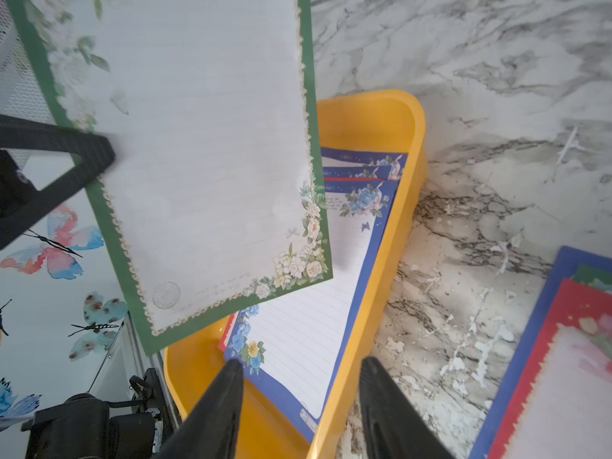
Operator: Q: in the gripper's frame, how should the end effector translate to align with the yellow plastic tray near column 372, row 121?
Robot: Right by 0.079 m / up by 0.060 m.
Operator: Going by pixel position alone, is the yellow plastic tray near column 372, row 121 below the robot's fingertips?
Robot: No.
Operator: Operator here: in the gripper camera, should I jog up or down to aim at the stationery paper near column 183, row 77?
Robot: Up.
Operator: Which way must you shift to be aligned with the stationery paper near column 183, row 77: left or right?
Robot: Left.
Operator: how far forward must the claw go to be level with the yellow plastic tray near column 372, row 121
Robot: 0.224 m.
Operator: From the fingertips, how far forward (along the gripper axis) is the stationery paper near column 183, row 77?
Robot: 0.096 m.
